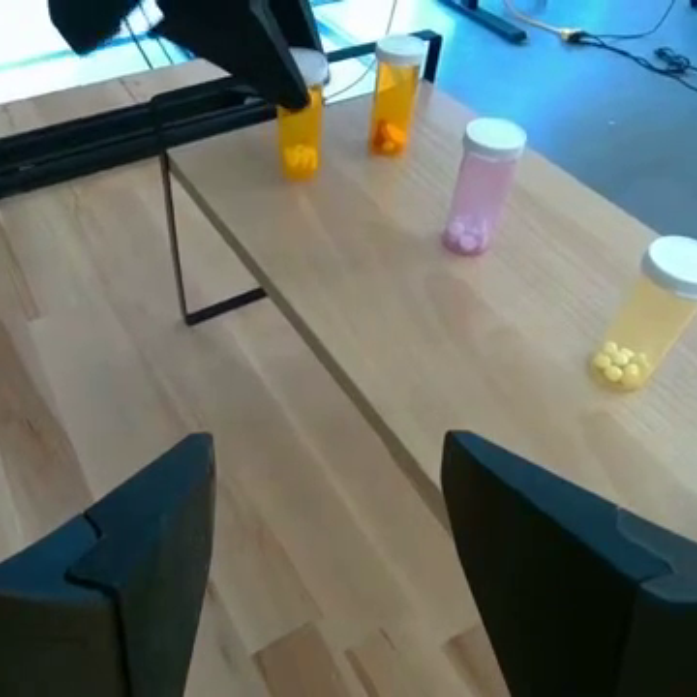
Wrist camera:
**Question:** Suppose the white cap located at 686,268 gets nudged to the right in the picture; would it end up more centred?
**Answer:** No.

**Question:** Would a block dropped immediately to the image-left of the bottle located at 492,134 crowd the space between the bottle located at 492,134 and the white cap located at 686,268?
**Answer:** No.

